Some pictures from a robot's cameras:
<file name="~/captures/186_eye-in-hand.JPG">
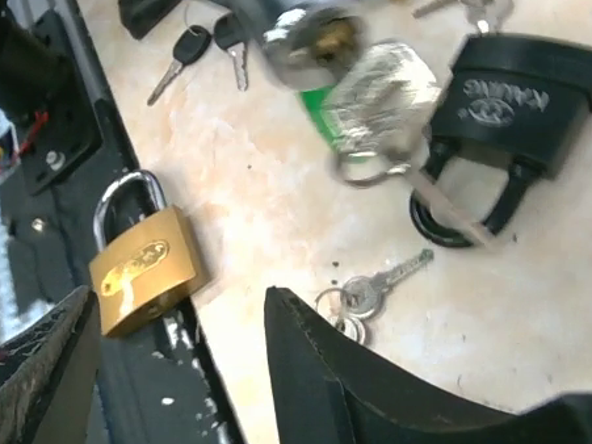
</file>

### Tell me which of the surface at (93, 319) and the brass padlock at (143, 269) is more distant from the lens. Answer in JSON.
{"result": "brass padlock at (143, 269)"}

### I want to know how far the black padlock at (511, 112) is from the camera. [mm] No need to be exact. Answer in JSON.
{"result_mm": 233}

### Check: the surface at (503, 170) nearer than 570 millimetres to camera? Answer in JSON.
{"result": true}

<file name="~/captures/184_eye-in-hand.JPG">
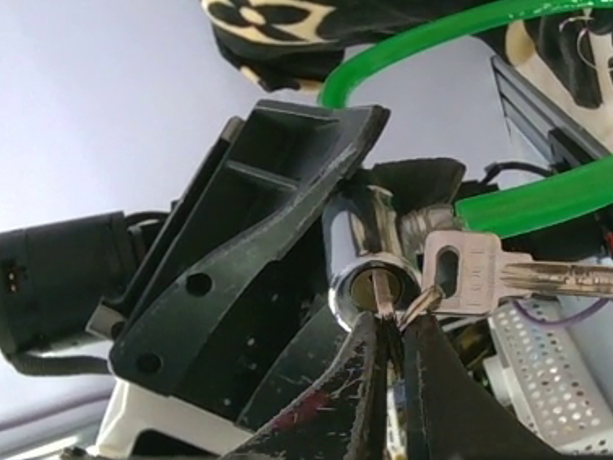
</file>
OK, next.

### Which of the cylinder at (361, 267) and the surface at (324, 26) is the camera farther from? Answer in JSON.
{"result": "surface at (324, 26)"}

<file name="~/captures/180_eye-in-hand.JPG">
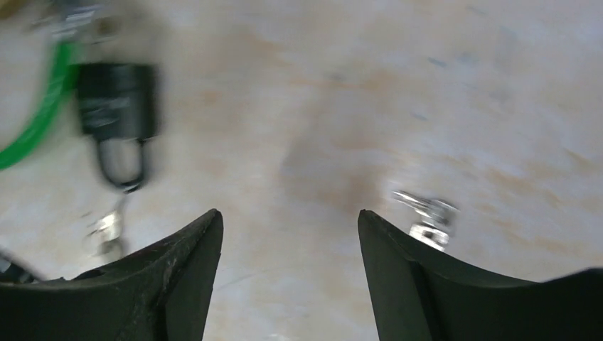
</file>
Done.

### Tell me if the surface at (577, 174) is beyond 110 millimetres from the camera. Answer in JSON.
{"result": true}

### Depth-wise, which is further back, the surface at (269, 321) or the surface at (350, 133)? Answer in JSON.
{"result": "surface at (269, 321)"}

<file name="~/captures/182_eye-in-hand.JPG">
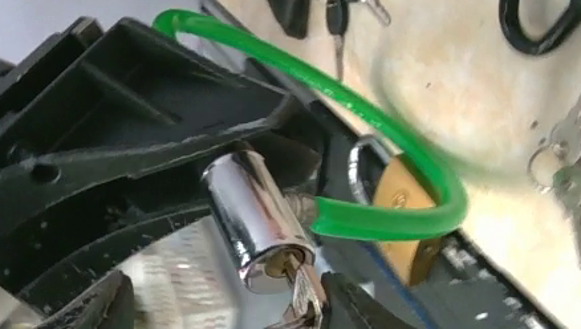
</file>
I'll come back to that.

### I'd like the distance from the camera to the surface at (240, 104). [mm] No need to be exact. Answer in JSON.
{"result_mm": 173}

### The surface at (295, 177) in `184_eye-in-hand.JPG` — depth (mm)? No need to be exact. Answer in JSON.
{"result_mm": 212}

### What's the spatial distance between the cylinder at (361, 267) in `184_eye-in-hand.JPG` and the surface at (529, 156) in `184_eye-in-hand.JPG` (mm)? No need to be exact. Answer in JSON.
{"result_mm": 633}

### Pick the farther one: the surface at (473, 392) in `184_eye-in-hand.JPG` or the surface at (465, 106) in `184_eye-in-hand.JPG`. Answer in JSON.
{"result": "surface at (465, 106) in `184_eye-in-hand.JPG`"}

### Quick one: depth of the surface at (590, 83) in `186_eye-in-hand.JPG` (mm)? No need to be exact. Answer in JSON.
{"result_mm": 227}

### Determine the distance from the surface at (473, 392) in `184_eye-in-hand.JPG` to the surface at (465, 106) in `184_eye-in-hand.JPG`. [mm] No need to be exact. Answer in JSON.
{"result_mm": 744}

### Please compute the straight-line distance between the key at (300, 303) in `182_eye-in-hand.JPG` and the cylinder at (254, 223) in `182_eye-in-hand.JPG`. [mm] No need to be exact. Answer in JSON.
{"result_mm": 24}

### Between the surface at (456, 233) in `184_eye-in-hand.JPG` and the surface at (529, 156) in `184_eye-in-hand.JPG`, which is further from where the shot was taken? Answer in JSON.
{"result": "surface at (529, 156) in `184_eye-in-hand.JPG`"}

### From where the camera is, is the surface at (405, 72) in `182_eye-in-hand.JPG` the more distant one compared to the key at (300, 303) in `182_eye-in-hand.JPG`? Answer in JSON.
{"result": true}

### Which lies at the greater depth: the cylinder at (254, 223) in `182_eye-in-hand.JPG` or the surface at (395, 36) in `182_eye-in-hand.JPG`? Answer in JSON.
{"result": "surface at (395, 36) in `182_eye-in-hand.JPG`"}

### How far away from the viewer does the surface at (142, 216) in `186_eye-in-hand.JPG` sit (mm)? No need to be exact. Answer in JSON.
{"result_mm": 340}

